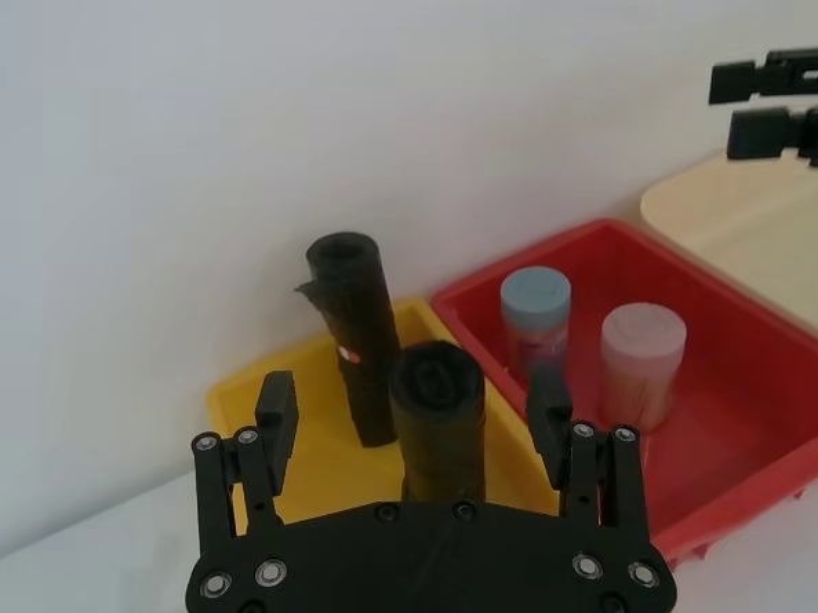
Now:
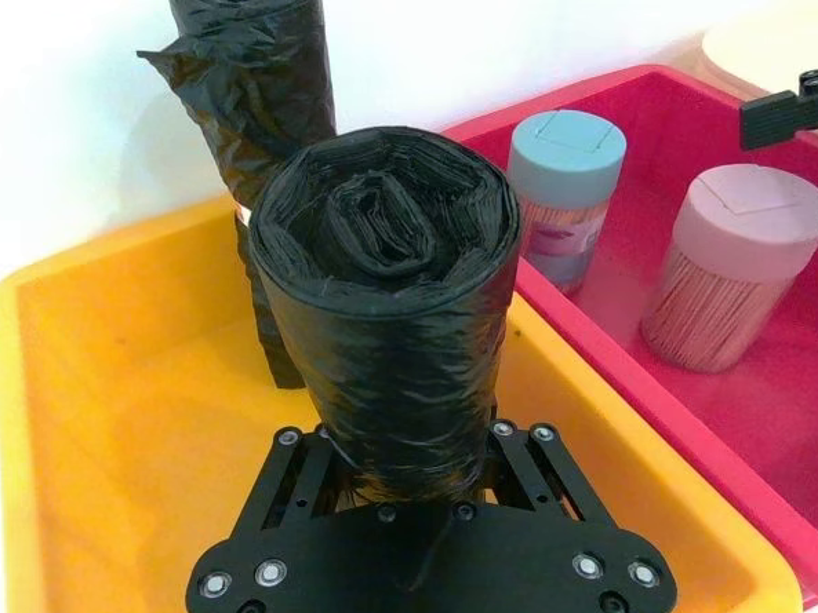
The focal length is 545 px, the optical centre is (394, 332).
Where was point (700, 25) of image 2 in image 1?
[646, 177]
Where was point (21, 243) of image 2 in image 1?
[221, 369]
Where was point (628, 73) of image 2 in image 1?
[590, 225]
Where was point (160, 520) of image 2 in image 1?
hidden
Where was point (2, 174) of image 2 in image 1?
[217, 336]
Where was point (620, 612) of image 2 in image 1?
on the gripper
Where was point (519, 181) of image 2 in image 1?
[507, 316]
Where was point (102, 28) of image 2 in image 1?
[271, 264]
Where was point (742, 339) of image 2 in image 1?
[655, 410]
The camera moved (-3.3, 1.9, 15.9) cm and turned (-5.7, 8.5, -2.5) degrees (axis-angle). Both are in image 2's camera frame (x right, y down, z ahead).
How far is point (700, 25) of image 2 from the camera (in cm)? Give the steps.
Same point in image 1: (646, 177)
Lens distortion: small
With the camera's turn undone = (646, 177) rotated by (5.7, -8.5, 2.5) degrees = (567, 136)
Parallax in x = 567 − 700 = -133 px
Pixels from centre = 567 − 394 = 173 px
Depth = (focal length × move right − pixels from centre × move ahead) / parallax = (545 × (-3.3) − 173 × 15.9) / (-133) = (-1798.5 − 2750.7) / (-133) = -4549.2 / (-133) = 34.2 cm
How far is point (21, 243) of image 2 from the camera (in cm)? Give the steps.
Same point in image 1: (221, 369)
Lens distortion: small
With the camera's turn undone = (221, 369) rotated by (5.7, -8.5, 2.5) degrees = (127, 305)
Parallax in x = 127 − 21 = 106 px
Pixels from centre = 127 − 394 = -267 px
Depth = (focal length × move right − pixels from centre × move ahead) / parallax = (545 × (-3.3) − (-267) × 15.9) / 106 = (-1798.5 − (-4245.3)) / 106 = 2446.8 / 106 = 23.1 cm
